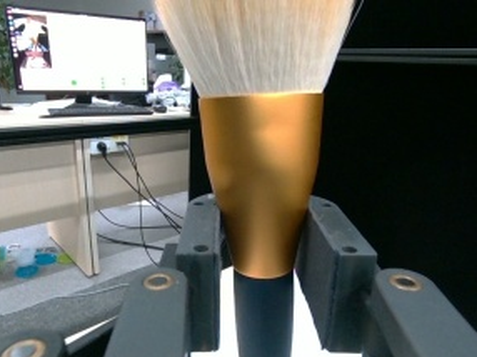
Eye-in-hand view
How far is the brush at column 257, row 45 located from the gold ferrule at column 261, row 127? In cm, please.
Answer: 1.8cm
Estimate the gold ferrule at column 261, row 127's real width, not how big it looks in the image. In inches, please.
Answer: 1.0in
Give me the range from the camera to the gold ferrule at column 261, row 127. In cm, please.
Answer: 8.5cm
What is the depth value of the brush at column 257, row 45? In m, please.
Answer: 0.078m
